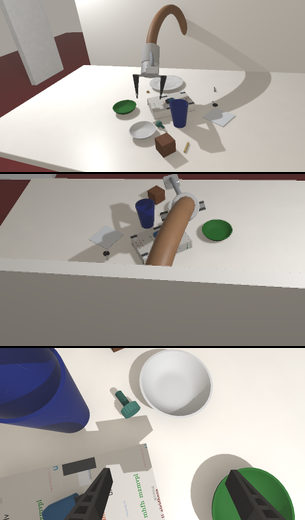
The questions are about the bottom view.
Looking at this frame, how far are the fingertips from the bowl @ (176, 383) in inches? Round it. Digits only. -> 6
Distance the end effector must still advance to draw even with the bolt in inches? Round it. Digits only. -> 3
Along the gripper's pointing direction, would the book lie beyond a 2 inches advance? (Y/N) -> N
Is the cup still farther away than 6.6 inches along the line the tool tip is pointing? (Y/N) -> N
